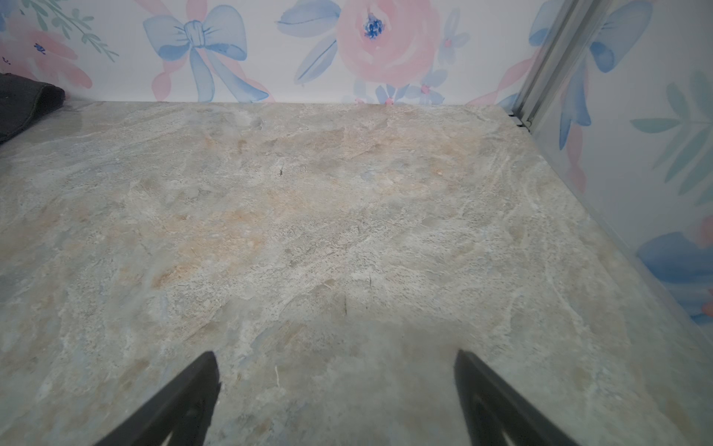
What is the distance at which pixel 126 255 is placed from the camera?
0.212 metres

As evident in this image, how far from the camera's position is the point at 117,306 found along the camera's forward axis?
18.4cm

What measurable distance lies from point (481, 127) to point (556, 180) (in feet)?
0.369

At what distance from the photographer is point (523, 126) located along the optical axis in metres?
0.380

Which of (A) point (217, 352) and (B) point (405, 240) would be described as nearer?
(A) point (217, 352)

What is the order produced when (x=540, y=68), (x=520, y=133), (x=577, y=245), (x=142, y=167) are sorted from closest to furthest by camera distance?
(x=577, y=245), (x=142, y=167), (x=520, y=133), (x=540, y=68)

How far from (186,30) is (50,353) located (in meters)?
0.386

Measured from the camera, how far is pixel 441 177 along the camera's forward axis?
0.275m

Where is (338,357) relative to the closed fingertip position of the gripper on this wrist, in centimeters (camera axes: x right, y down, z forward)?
(0.1, 3.2, 6.7)

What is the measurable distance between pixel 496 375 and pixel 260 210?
216 millimetres

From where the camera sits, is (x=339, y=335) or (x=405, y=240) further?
(x=405, y=240)

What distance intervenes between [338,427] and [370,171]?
0.218 m

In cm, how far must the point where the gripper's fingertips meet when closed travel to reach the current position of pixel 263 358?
8.8

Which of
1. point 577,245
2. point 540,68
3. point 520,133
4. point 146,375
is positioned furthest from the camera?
point 540,68

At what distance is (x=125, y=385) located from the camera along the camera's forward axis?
0.500 feet

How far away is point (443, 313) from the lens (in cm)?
18.0

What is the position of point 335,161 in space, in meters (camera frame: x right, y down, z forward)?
(-0.004, -0.066, 0.292)

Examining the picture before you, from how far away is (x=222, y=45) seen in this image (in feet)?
1.199

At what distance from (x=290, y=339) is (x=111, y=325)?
128 millimetres

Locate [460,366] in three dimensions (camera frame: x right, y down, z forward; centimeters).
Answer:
(4.3, 4.7, 8.7)

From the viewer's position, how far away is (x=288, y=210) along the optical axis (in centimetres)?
24.4

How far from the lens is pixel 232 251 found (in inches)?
8.43

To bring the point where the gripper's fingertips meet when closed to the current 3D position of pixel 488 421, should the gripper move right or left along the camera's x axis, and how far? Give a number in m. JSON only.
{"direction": "right", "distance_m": 0.043}

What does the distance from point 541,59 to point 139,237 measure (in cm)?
53.9

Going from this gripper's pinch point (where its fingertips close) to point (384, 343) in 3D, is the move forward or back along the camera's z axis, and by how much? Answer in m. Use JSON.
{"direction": "forward", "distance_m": 0.072}

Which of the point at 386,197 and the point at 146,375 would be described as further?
the point at 386,197

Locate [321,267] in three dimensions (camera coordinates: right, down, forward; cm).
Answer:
(-1.4, 3.4, 20.4)
